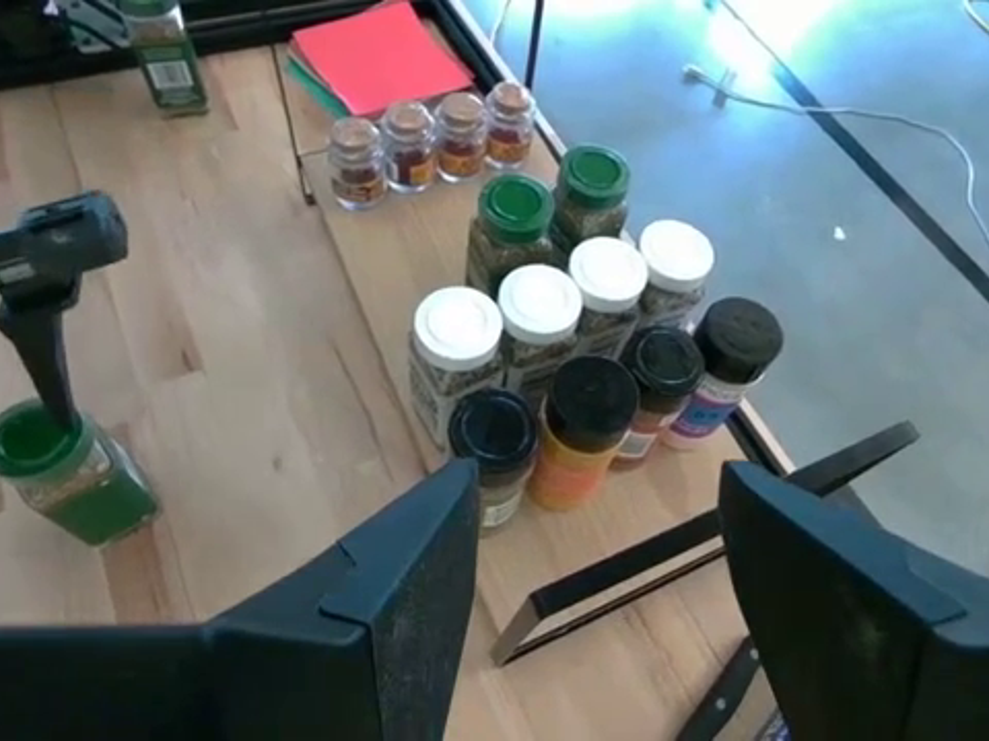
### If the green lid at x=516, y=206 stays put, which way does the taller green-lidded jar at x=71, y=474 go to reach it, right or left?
Right

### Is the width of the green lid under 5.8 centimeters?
Yes

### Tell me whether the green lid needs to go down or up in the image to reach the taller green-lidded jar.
Down

